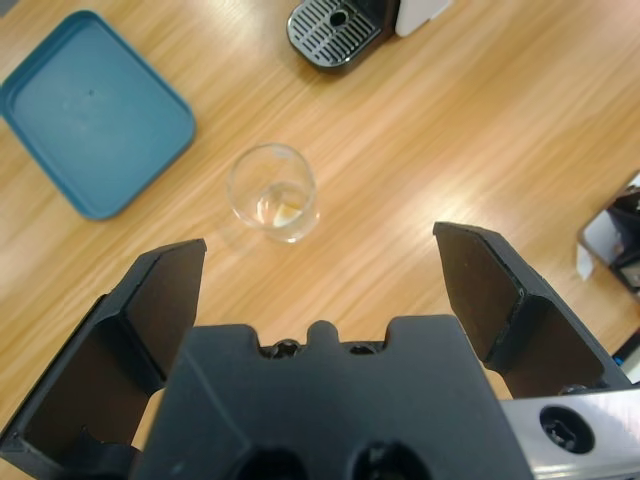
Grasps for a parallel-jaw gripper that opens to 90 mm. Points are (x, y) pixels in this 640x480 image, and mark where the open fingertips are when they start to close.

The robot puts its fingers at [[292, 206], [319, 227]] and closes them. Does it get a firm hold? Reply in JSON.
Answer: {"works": true}

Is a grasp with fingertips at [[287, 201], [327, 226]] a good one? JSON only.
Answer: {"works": true}

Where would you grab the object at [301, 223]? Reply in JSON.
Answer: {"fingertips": [[294, 208], [315, 227]]}

